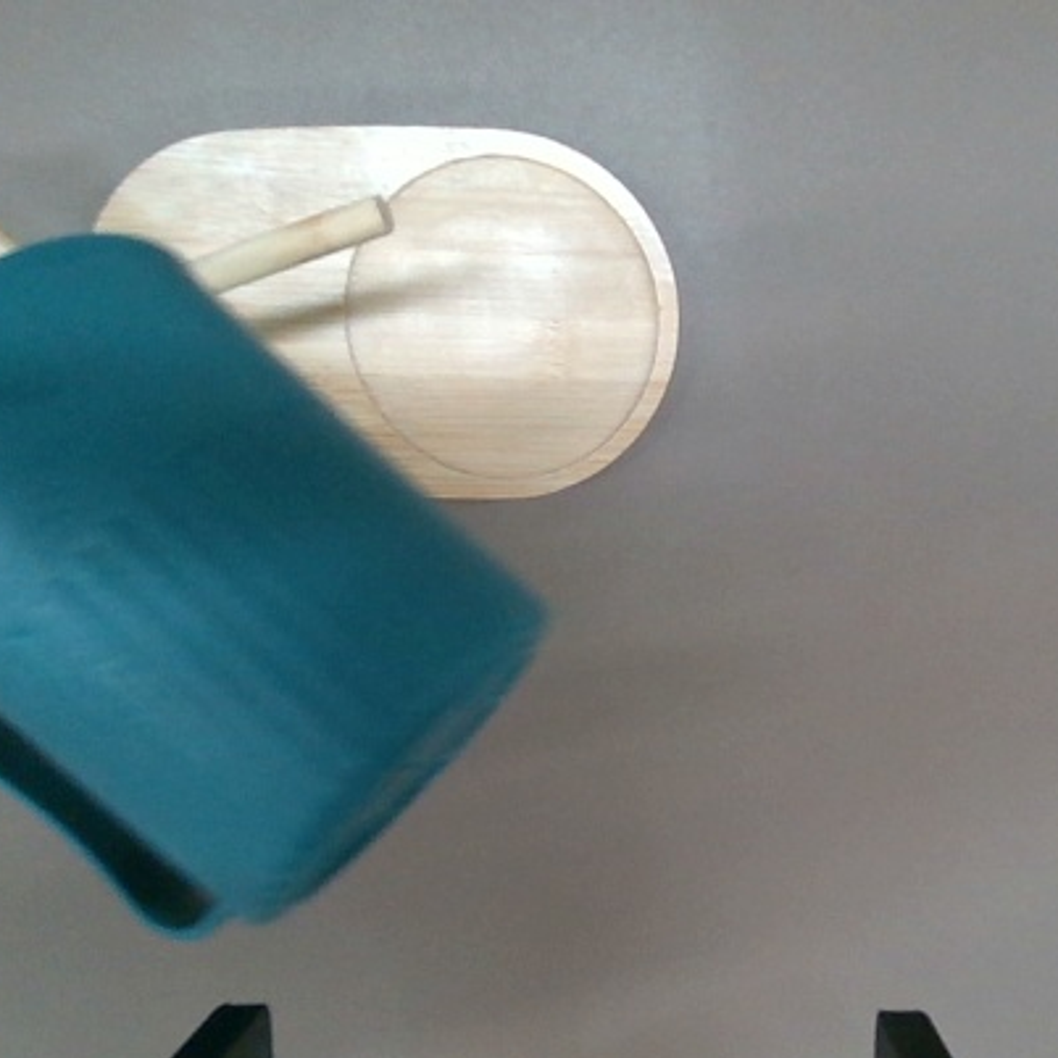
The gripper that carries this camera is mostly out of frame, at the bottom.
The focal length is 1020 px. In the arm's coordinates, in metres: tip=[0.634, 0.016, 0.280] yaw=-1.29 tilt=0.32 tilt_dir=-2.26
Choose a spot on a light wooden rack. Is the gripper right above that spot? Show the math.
Light wooden rack: at (503, 317)
Spot straight below the gripper: (491, 565)
Error right in the image ≈ 0.011 m
Error up in the image ≈ 0.099 m
Image right, in the arm's axes = (cos(yaw), sin(yaw)) = (cos(-1.29), sin(-1.29)) = (0.277, -0.961)
Image up, in the arm's axes = (-sin(yaw), cos(yaw)) = (0.961, 0.277)
Move = error right * image right + error up * image up = 0.011 * (0.277, -0.961) + 0.099 * (0.961, 0.277) = (0.098, 0.017) m
Goal = tip + move = (0.634, 0.016) + (0.098, 0.017) = (0.732, 0.033) m
Distance to move = sqrt(0.098^2 + 0.017^2) = 0.099 m
Lined up (within 0.02 m)? 0.099 >= 0.02, so no
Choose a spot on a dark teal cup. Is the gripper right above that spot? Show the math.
Dark teal cup: at (161, 567)
Spot straight below the gripper: (491, 565)
Error right in the image ≈ -0.055 m
Error up in the image ≈ 0.075 m
Image right, in the arm's axes = (cos(yaw), sin(yaw)) = (cos(-1.29), sin(-1.29)) = (0.277, -0.961)
Image up, in the arm's axes = (-sin(yaw), cos(yaw)) = (0.961, 0.277)
Move = error right * image right + error up * image up = -0.055 * (0.277, -0.961) + 0.075 * (0.961, 0.277) = (0.057, 0.074) m
Goal = tip + move = (0.634, 0.016) + (0.057, 0.074) = (0.691, 0.090) m
Distance to move = sqrt(0.057^2 + 0.074^2) = 0.093 m
Lined up (within 0.02 m)? 0.093 >= 0.02, so no
